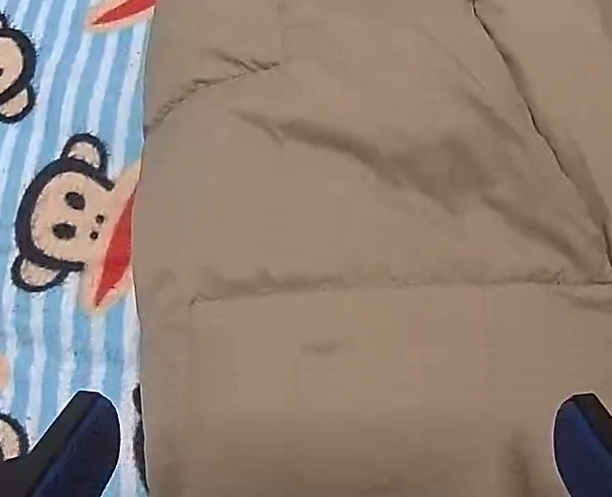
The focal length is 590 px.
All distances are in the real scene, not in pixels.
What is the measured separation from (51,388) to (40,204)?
0.088 m

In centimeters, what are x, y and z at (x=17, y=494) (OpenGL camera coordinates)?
(-4.2, -3.6, -7.3)

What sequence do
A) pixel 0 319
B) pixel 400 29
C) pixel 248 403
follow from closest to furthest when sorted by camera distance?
pixel 248 403 → pixel 400 29 → pixel 0 319

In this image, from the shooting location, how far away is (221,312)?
0.160m

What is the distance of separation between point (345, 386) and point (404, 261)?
0.037 meters

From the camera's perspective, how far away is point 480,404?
14.6 cm

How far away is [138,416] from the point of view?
0.240m

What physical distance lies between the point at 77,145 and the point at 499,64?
0.672 ft

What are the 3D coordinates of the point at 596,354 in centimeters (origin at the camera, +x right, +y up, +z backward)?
(8.4, -3.1, -15.4)

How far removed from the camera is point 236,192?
166 mm

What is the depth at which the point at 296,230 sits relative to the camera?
6.35 inches

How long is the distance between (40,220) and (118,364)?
0.079 m

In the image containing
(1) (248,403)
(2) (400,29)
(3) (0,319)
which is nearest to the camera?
(1) (248,403)

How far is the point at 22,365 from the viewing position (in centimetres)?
24.3

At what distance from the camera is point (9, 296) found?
25.0 cm

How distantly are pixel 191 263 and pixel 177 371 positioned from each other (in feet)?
0.102

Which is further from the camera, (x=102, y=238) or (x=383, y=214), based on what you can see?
(x=102, y=238)

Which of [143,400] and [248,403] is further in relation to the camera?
[143,400]

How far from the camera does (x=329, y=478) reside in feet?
0.462

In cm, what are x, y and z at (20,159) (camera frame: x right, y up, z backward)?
(-14.5, 4.4, -27.0)

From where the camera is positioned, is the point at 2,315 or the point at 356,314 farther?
the point at 2,315

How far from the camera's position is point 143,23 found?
1.000 ft

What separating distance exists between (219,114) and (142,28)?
167mm
